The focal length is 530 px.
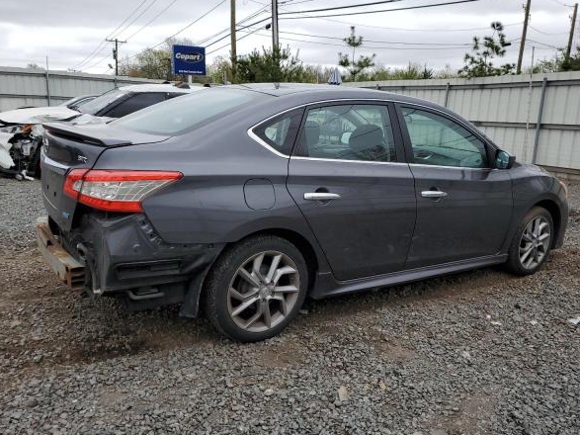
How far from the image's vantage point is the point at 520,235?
192 inches

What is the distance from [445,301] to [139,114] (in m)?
2.90

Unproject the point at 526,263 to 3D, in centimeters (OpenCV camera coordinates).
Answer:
(226, 44, 504)

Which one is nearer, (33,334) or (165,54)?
(33,334)

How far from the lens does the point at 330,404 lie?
9.43 ft

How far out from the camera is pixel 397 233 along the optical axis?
393cm

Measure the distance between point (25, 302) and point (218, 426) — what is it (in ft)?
7.19

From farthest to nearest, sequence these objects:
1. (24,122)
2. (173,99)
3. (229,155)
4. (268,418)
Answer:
(24,122) → (173,99) → (229,155) → (268,418)

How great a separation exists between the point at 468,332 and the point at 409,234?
2.72ft

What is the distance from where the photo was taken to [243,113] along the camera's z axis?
135 inches

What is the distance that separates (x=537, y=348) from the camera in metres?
3.63

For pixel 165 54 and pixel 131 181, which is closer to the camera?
pixel 131 181

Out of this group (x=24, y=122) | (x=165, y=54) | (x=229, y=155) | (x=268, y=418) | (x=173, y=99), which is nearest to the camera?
(x=268, y=418)

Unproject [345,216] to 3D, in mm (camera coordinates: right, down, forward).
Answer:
(378, -10, 3616)

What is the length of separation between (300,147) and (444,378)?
170cm

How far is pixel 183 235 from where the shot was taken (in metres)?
3.02

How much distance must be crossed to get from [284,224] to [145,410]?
1.33 meters

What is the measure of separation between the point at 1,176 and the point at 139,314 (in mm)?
7360

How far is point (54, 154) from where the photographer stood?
11.2ft

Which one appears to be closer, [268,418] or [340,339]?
[268,418]

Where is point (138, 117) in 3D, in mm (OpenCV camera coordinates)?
(-1140, -756, 4015)

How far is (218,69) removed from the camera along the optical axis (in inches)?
1873

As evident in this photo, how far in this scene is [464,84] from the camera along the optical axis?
1408 centimetres
